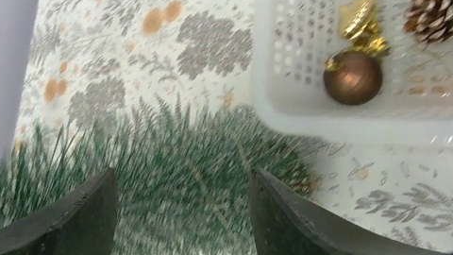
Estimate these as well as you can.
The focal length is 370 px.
Input: If grasping right here misses the brown ball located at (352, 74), was the gripper too far to the left or right in the camera view?
Output: Left
Input: If the brown ball were pushed directly away from the centre of the photo, which way would it move in the image, left or right?
Output: Right
